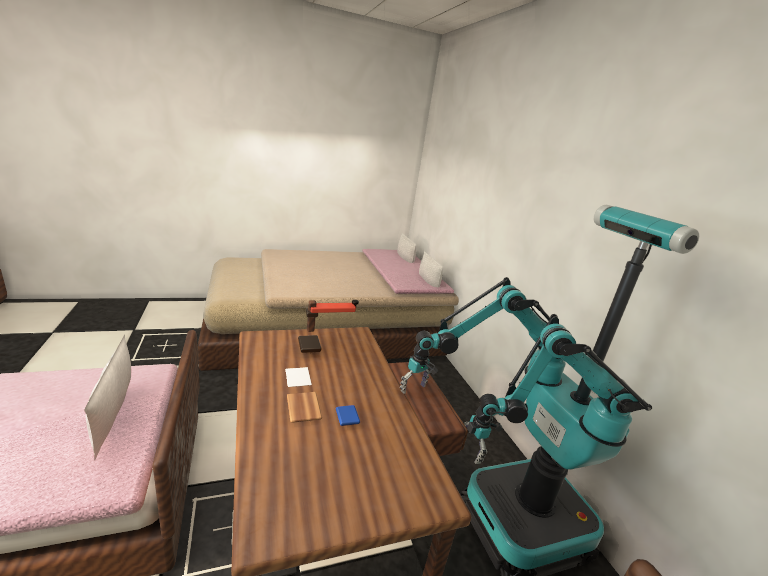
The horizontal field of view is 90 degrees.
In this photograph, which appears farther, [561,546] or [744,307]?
[561,546]

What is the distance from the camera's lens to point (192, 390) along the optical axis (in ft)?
6.689

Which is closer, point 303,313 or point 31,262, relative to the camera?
point 303,313

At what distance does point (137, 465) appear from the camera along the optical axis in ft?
5.186

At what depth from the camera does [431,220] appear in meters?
3.813

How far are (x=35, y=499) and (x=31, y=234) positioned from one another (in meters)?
2.818

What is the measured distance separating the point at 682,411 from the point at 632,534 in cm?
68.4

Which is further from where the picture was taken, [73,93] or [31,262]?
[31,262]

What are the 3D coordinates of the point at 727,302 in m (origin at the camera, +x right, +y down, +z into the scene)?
(1.299, 0.055, 1.462)

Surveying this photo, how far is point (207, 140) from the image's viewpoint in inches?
133.11

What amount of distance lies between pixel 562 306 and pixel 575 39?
1.486m

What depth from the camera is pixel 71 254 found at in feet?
11.217

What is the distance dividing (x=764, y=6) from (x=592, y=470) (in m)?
2.077

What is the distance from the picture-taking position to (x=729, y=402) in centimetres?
145.6

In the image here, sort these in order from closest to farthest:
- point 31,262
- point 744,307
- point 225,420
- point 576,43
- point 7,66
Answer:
point 744,307, point 576,43, point 225,420, point 7,66, point 31,262

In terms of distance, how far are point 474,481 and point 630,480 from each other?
0.725 metres

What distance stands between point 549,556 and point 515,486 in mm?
330

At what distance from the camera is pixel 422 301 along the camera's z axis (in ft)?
10.523

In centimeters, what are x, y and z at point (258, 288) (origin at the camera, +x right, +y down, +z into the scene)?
(-99.8, 0.4, 307.2)

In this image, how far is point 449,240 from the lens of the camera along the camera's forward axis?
3473 millimetres

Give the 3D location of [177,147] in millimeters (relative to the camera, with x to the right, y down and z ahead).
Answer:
(-1782, -1212, 3334)

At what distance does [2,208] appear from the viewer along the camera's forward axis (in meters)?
3.137

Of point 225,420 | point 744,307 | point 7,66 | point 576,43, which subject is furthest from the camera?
point 7,66
